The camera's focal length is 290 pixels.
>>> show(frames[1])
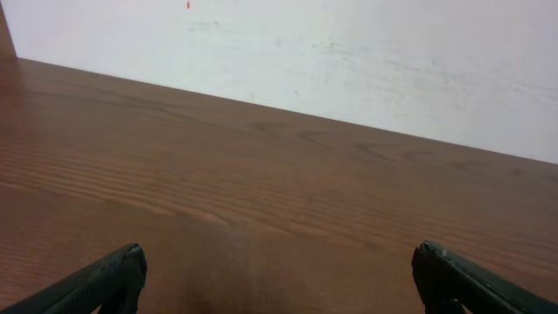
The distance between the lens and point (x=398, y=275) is 30.2 centimeters.
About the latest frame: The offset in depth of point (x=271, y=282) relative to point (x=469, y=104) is -31.2 centimeters.
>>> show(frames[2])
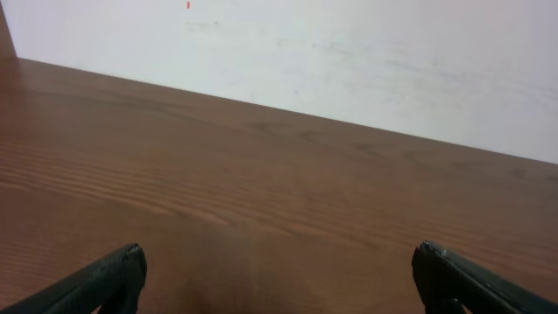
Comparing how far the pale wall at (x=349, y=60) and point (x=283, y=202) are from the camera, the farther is the pale wall at (x=349, y=60).
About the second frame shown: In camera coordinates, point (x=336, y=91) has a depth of 58.1 centimeters.
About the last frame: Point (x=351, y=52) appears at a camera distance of 54.1 centimeters.
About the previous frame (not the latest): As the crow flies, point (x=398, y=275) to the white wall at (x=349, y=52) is 40.6 centimeters.
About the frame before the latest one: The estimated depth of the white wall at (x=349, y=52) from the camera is 54.1 centimeters.
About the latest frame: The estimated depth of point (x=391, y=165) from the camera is 49.6 centimeters.
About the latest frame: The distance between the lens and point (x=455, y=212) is 41.7 centimeters.
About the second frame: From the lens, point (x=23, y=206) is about 28.4 centimeters away.
